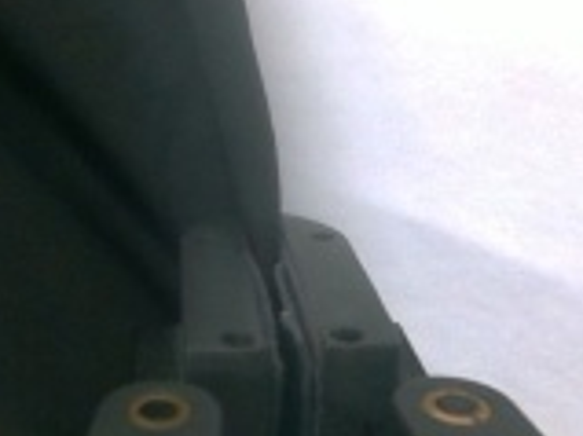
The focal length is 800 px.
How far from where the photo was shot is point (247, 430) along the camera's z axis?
0.255 ft

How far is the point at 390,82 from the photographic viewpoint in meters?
0.135

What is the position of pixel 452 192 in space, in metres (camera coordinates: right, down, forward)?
(0.024, -0.004, 0.126)

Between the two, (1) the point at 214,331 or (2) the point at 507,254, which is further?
(2) the point at 507,254

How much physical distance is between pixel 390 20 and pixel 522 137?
3.0 cm

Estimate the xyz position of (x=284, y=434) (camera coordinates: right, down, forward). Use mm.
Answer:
(-1, 22, 83)

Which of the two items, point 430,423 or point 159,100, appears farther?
point 159,100

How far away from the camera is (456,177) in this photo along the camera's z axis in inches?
4.98

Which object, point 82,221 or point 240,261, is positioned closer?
point 240,261

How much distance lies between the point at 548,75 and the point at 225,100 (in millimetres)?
51

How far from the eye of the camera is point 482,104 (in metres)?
0.131

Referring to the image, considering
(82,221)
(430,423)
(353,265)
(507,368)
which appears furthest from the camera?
(82,221)

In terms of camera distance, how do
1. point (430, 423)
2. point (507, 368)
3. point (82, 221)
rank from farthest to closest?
point (82, 221) → point (507, 368) → point (430, 423)

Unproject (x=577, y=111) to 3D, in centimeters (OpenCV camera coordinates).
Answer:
(4.3, -1.6, 12.9)

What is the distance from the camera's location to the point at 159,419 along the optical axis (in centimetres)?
7.1

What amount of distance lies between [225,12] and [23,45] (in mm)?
41

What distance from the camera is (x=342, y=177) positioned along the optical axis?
11.8 cm

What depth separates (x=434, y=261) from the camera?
0.122m

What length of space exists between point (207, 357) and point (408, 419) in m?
0.019

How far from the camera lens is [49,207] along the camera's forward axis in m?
0.142

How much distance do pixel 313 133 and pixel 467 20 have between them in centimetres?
3.8

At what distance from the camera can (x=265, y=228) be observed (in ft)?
0.355

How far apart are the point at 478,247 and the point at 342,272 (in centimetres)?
3.8
